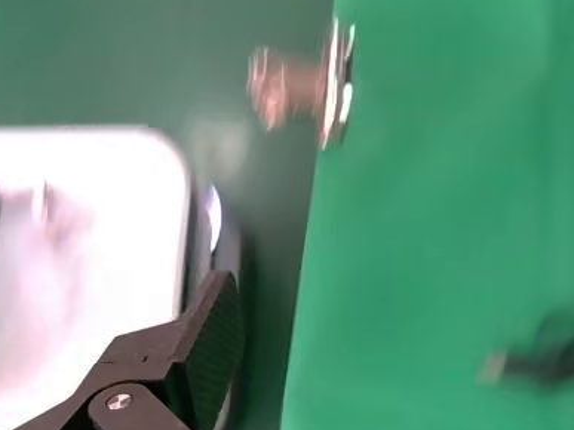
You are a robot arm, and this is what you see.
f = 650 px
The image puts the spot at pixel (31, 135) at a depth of 0.447 m.
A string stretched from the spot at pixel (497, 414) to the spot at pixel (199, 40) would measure 0.307 m.
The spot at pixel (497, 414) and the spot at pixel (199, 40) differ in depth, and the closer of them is the spot at pixel (497, 414).
